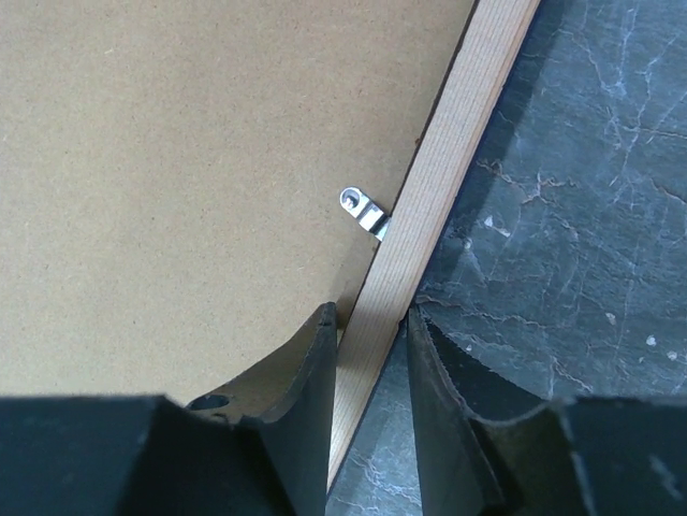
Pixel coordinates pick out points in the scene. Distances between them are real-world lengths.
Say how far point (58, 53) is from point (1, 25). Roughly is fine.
Looks like 3 cm.

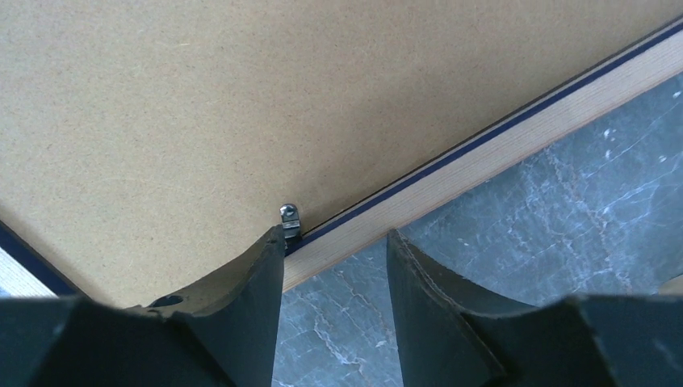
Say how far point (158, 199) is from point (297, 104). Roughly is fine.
Looks like 7 cm.

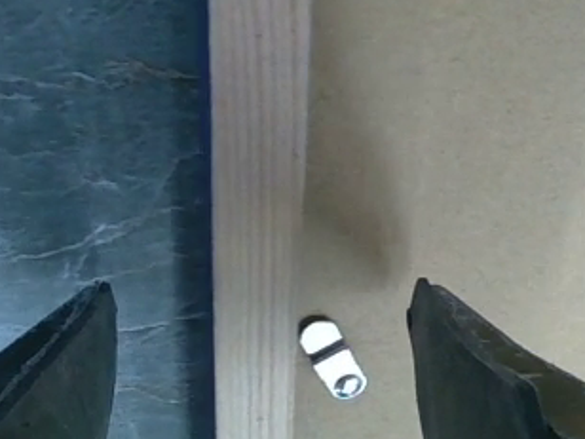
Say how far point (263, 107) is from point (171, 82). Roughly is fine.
Looks like 2 cm.

